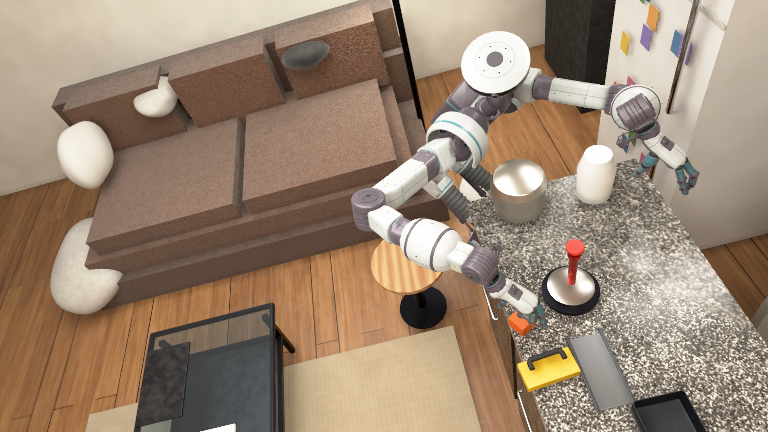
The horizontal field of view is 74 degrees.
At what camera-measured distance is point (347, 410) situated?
98.65 inches

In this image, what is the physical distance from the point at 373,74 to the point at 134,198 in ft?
5.506

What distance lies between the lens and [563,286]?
1.636m

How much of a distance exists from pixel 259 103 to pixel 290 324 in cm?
145.8

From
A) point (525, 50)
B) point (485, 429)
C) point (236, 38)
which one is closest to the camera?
point (525, 50)

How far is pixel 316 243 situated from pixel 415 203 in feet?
2.139

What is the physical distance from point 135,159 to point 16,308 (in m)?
1.320

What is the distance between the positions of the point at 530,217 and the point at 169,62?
2624mm

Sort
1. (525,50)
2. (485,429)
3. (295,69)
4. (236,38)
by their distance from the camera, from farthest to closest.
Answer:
(236,38)
(295,69)
(485,429)
(525,50)

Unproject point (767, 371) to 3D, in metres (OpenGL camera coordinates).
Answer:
(1.047, -0.424, -1.396)

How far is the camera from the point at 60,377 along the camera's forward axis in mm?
3032

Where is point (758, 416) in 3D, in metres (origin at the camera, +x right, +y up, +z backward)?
(0.977, -0.523, -1.335)

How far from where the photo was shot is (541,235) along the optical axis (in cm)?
182.8

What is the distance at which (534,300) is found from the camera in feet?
4.778

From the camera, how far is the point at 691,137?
2003 mm

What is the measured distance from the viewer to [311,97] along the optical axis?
337.5 centimetres

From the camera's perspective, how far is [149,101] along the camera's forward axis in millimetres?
3156

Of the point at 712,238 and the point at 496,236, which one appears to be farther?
the point at 712,238

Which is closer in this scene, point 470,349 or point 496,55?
point 496,55

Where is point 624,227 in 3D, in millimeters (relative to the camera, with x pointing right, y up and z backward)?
(834, -40, -1774)

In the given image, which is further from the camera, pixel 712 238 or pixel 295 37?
pixel 295 37

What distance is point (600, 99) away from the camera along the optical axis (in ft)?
6.223

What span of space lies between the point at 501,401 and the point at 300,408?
38.91 inches
